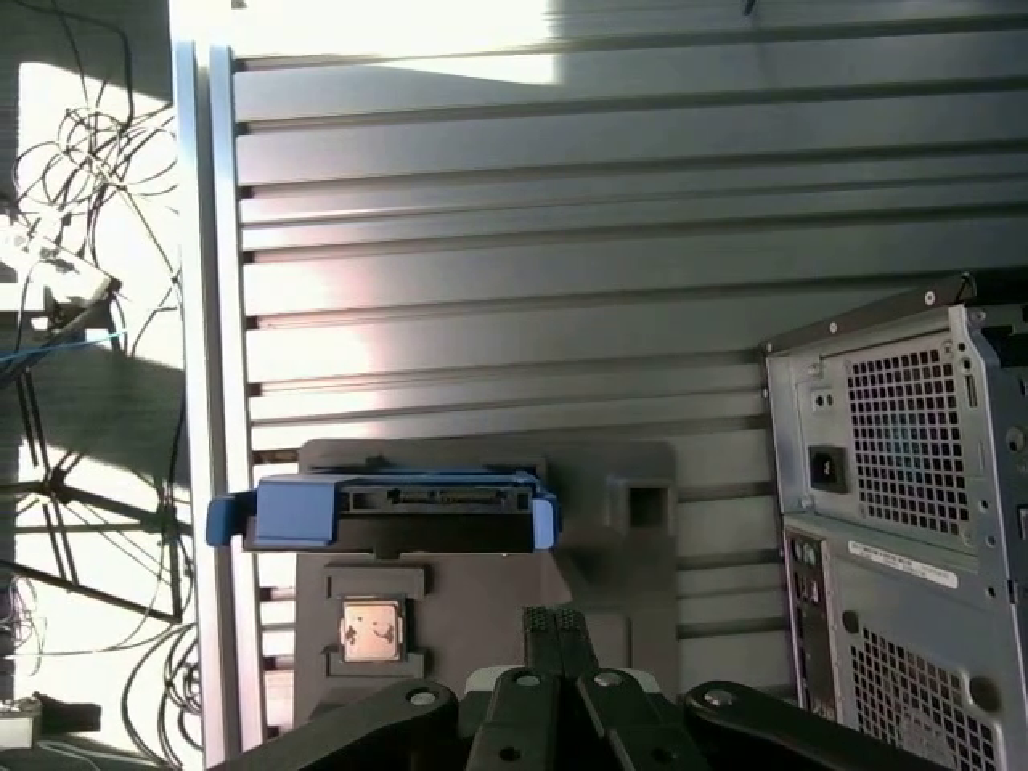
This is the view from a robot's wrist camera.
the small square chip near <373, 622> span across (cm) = 3
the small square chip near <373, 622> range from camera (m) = 0.35
